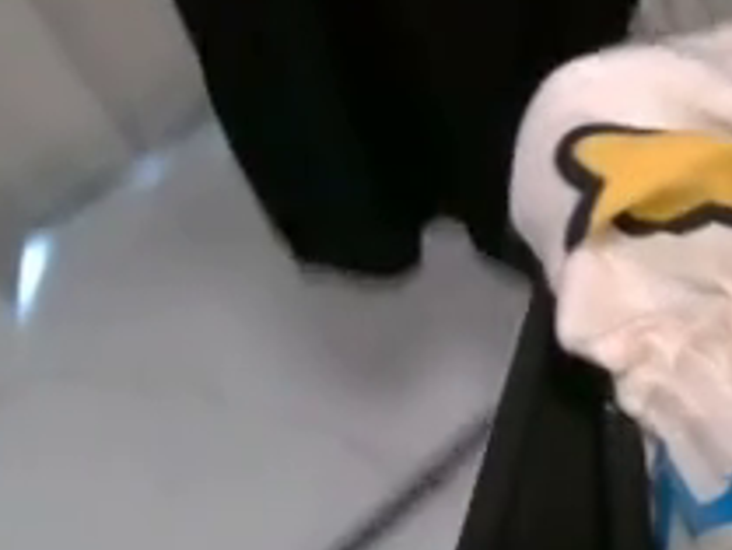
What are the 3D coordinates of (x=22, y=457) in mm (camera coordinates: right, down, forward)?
(-387, 210, 1380)

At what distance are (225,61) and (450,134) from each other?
16.3cm

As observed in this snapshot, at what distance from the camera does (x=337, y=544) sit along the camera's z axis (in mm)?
1195

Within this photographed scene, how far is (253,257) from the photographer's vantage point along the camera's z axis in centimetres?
145.7

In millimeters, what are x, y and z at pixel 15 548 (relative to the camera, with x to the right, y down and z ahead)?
(-374, 298, 1306)

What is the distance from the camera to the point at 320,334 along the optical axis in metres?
1.365

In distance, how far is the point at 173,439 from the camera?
1.336 m

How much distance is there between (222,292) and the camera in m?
1.439

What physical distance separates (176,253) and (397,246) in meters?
0.631

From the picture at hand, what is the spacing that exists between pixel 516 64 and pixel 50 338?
2.936 feet

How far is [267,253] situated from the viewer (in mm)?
1456

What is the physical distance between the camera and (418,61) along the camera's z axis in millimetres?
767

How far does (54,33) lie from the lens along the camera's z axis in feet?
4.426

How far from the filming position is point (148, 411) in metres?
1.370

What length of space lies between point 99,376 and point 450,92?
0.777 meters

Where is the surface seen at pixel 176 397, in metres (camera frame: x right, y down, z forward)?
(-0.212, 0.143, 1.369)

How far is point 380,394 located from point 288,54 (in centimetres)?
59.3
